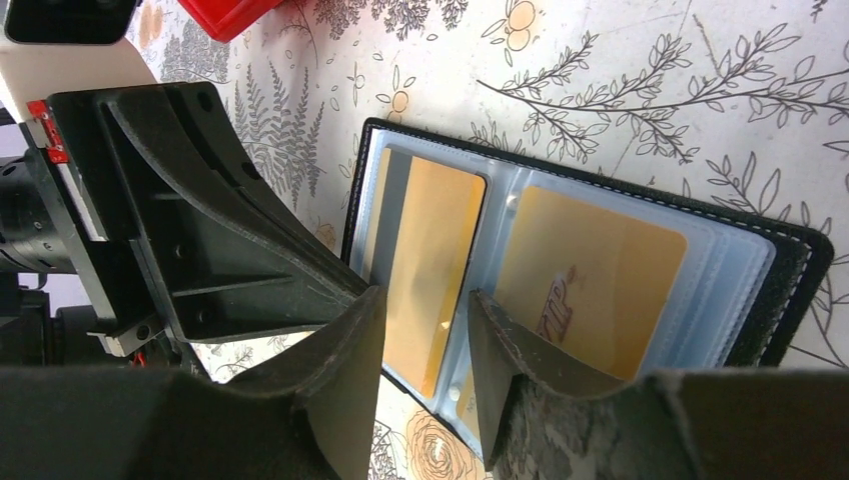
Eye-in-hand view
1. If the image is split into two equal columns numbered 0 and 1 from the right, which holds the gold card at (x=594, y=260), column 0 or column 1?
Column 0.
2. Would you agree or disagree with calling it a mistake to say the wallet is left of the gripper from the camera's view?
Agree.
